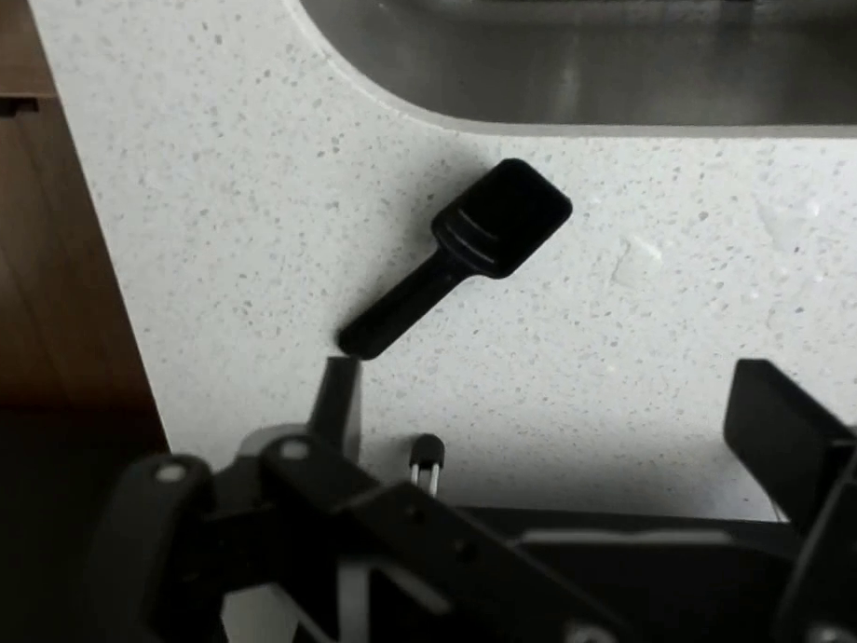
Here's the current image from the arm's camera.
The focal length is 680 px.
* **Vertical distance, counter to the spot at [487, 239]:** 1.2 inches
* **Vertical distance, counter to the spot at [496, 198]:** 1.0 inches
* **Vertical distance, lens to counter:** 11.6 inches
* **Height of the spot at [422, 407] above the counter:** 0.0 inches
